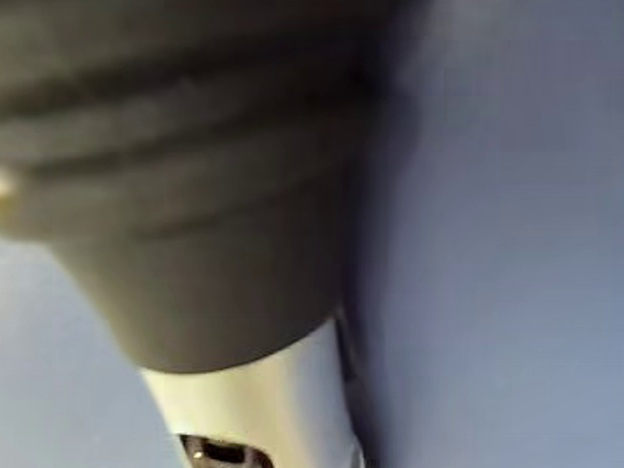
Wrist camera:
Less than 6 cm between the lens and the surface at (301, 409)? no
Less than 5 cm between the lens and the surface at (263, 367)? no
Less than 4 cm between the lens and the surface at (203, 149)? no
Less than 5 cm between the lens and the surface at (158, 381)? no
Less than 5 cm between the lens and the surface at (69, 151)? no
